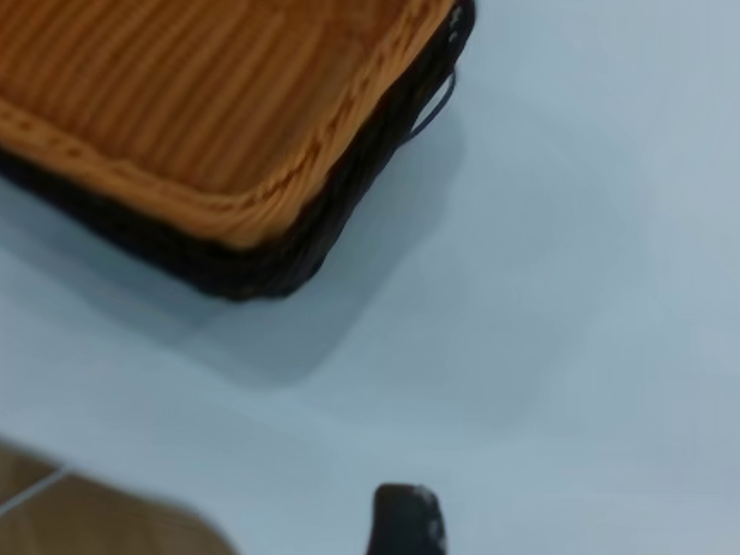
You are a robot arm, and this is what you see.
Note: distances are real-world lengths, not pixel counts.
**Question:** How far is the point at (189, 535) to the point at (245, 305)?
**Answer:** 873 mm

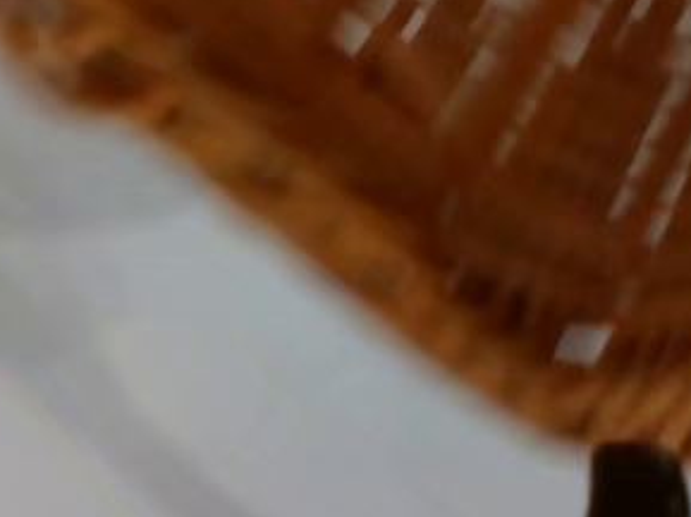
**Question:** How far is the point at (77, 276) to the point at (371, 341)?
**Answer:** 107 mm

